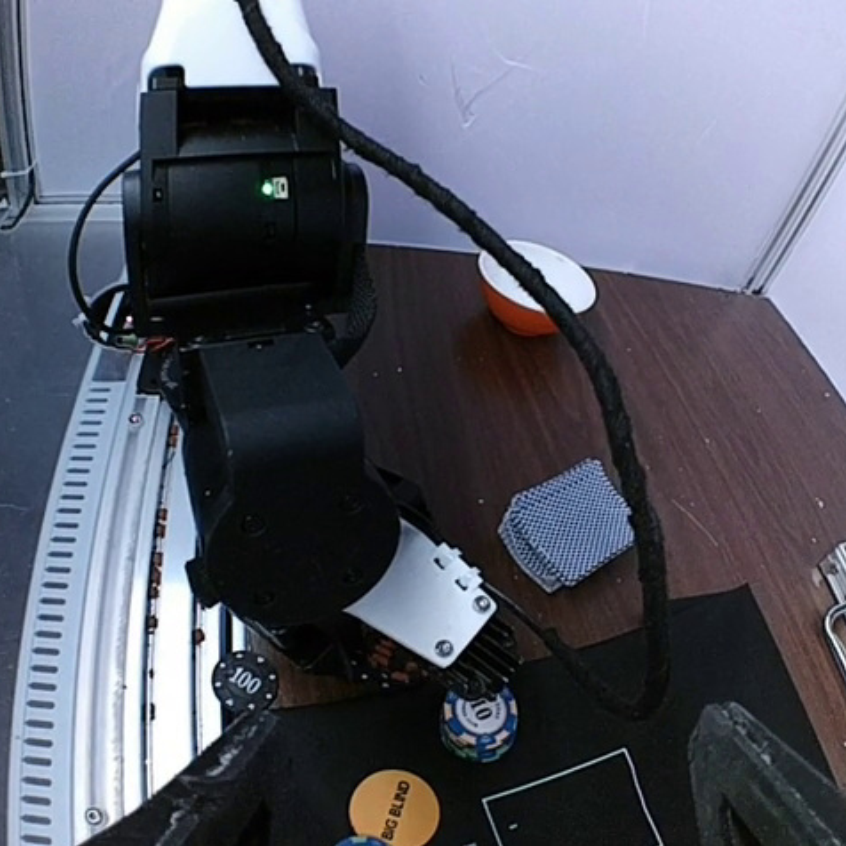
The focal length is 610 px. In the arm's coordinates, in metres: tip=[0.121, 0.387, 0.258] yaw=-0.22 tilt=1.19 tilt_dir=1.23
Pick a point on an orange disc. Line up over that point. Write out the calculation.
Orange disc: at (393, 807)
Going straight down, the gripper lands at: (368, 840)
Gap right in the picture ~ 0.013 m
Gap up in the picture ~ 0.020 m
Picture right, in the arm's axes = (cos(yaw), sin(yaw)) = (cos(-0.22), sin(-0.22)) = (0.976, -0.218)
Picture up, in the arm's axes = (-sin(yaw), cos(yaw)) = (0.218, 0.976)
Move = gap right * picture right + gap up * picture up = 0.013 * (0.976, -0.218) + 0.020 * (0.218, 0.976) = (0.017, 0.017) m
Target = tip + move = (0.121, 0.387) + (0.017, 0.017) = (0.138, 0.404) m
Length of the move = sqrt(0.017**2 + 0.017**2) = 0.024 m
Lined up before moving (within 0.02 m)? 0.024 >= 0.02, so no
